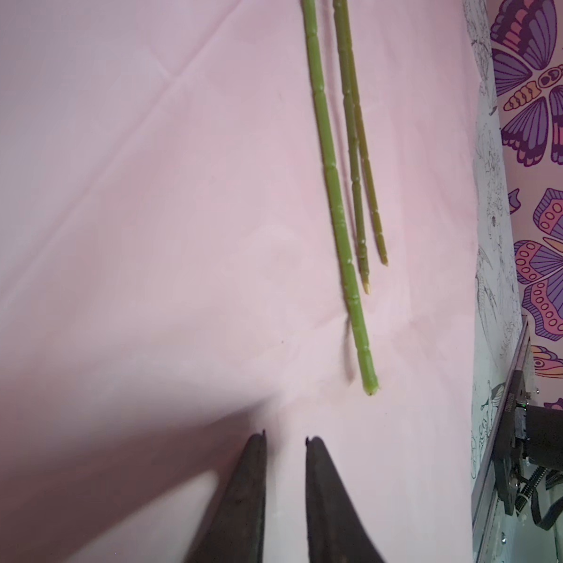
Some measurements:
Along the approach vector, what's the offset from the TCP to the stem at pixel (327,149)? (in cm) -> Approx. 7.2 cm.
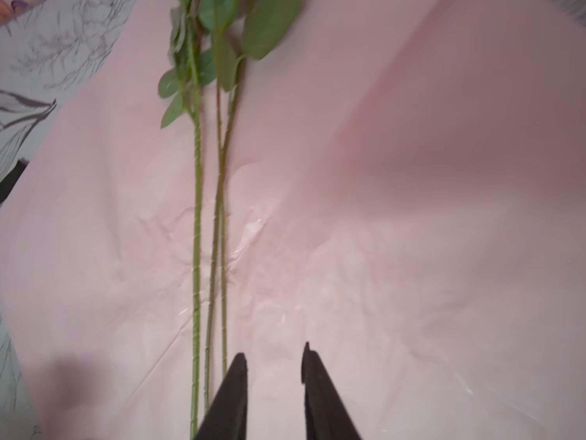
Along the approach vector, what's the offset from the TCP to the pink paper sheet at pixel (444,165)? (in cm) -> Approx. 11.3 cm.
